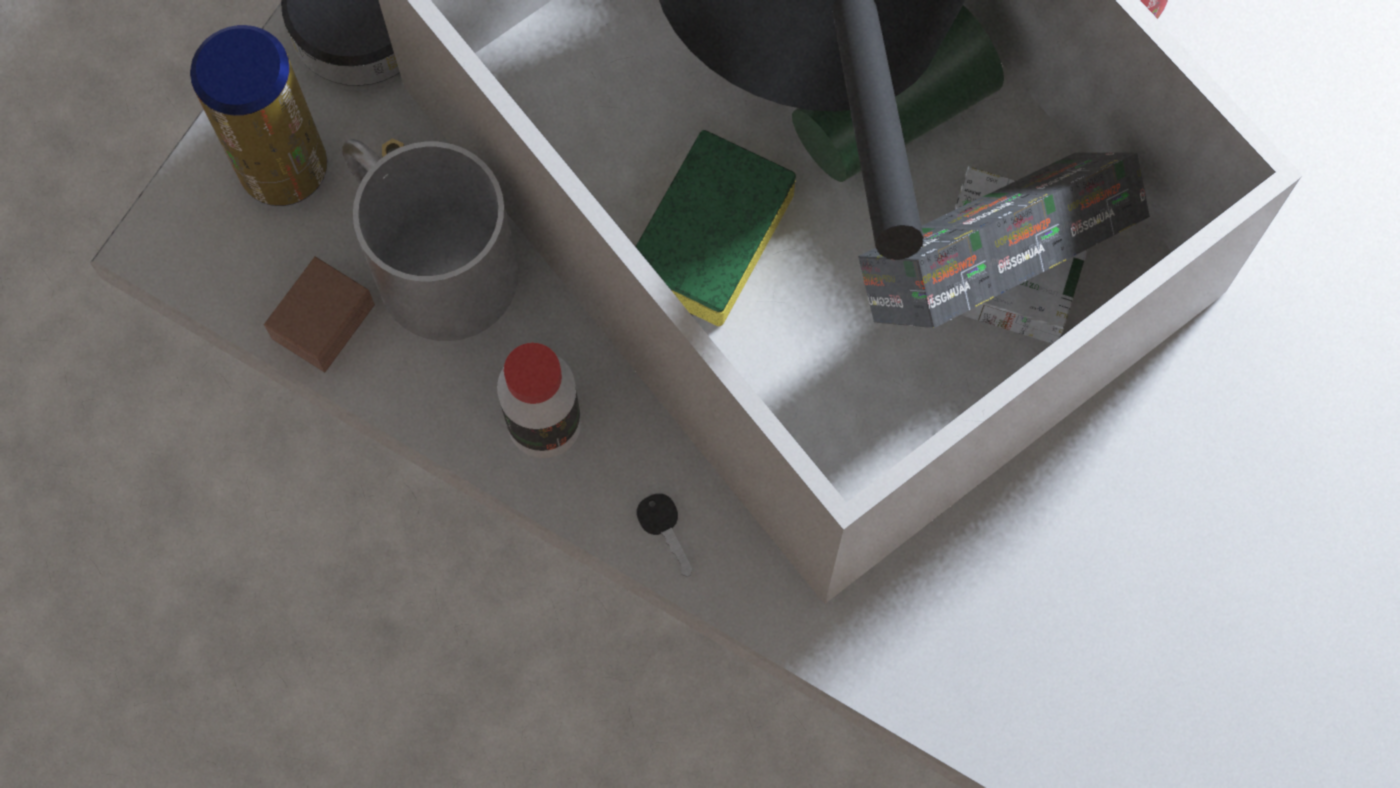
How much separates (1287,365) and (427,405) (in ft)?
1.619

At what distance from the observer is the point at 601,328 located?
49.79 inches

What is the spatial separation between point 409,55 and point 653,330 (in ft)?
0.755

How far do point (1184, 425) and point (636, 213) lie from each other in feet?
1.111

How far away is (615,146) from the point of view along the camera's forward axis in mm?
1299

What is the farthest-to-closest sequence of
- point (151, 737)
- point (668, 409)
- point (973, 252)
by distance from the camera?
point (151, 737), point (668, 409), point (973, 252)

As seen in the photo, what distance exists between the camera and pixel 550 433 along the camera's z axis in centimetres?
120.1

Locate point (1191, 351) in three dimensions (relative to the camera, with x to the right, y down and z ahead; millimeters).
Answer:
(283, -24, 1263)

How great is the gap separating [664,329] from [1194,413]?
1.089ft

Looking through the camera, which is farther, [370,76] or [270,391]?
[270,391]

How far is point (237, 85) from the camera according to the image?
1167 mm

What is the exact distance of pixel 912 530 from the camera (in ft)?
3.978

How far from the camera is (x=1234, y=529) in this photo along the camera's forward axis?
123.1 cm

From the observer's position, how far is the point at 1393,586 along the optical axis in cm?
122.1

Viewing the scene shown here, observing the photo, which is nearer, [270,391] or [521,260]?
[521,260]

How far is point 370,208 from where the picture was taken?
1.213m

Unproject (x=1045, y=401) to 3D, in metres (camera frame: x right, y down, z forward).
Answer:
(0.182, 0.004, 1.153)

